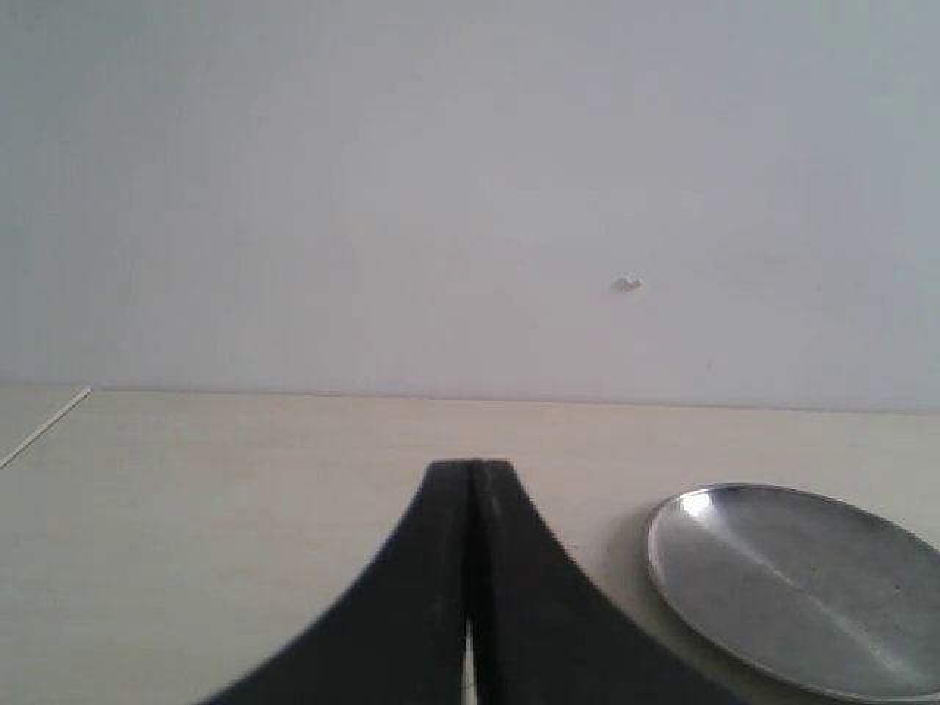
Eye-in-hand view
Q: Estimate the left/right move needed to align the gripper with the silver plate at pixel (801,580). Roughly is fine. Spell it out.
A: two hundred nine millimetres right
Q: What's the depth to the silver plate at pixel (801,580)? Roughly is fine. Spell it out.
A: four hundred sixty-one millimetres
